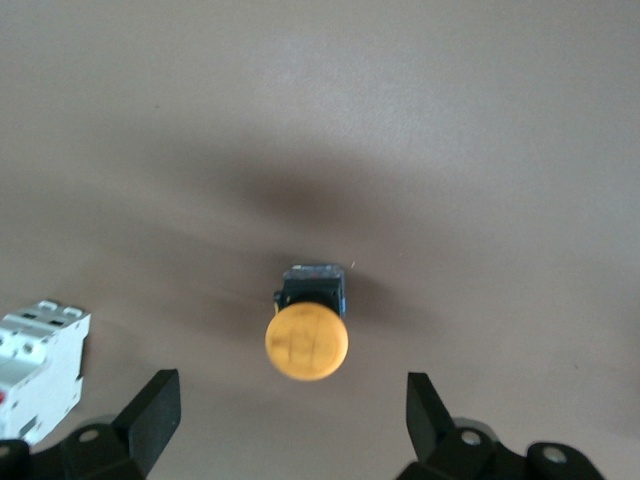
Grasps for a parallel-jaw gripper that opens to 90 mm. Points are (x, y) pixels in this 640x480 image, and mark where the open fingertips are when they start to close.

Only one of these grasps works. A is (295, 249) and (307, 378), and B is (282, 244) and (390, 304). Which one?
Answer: A

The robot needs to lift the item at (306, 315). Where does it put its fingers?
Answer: [[254, 309], [365, 322]]

